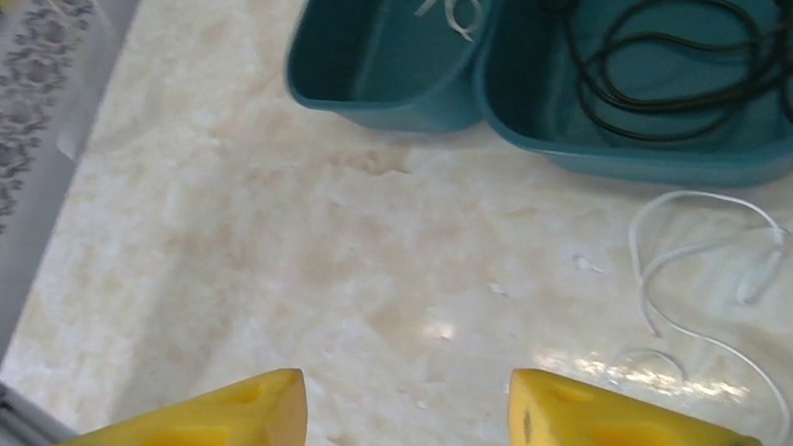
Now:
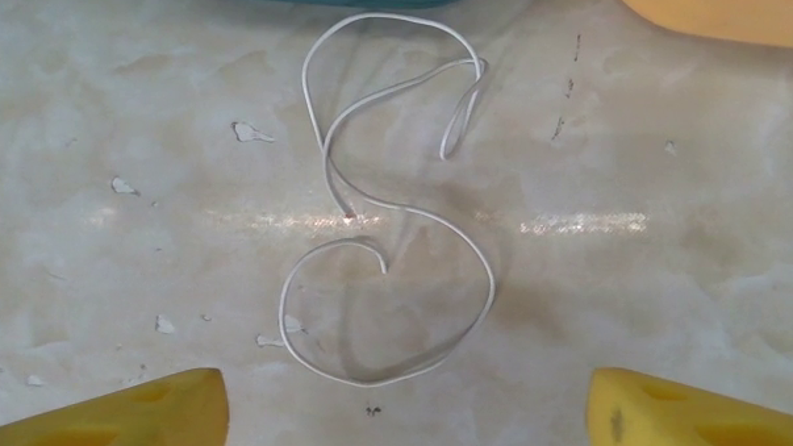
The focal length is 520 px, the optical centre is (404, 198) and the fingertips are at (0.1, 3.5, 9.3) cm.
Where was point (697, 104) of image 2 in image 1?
out of view
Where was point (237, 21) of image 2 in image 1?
[586, 189]
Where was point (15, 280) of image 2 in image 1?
[422, 337]
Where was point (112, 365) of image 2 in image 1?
[469, 407]
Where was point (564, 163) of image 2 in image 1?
out of view
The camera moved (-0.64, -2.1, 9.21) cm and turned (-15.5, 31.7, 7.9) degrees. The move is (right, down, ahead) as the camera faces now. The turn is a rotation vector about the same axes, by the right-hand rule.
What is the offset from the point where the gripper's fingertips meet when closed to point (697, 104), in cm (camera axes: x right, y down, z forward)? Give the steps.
Match in image 1: out of view, so can't triangulate
Depth ≈ 18.3 cm
Right of the camera ≈ 10.5 cm
Down from the camera ≈ -3.4 cm
Offset = (right, down, depth) - fingertips = (10.5, -3.4, 18.3) - (0.1, 3.5, 9.3) = (10.4, -6.9, 9.0) cm
Is that point where the fingertips would close? no
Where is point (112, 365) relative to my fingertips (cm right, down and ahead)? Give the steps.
Match in image 1: (469, 407)
Lens distortion: small
Corrected for the turn = (469, 407) rotated by (15.5, -31.7, -7.9) degrees = (191, 273)
Shift in y = 273 - 365 = -92 px
Pixels from centre = 273 - 198 = 75 px
Depth = (focal length · move down - pixels from centre · move ahead) / shift = (520 · (-2.1) - 75 · 9.21) / (-92) = (-1092 - 690.75) / (-92) = -1782.75 / (-92) = 19.4 cm
Right of the camera ≈ -11.1 cm
Down from the camera ≈ 6.3 cm
Offset = (right, down, depth) - fingertips = (-11.1, 6.3, 19.4) - (0.1, 3.5, 9.3) = (-11.2, 2.8, 10.1) cm
Is that point where the fingertips would close? no
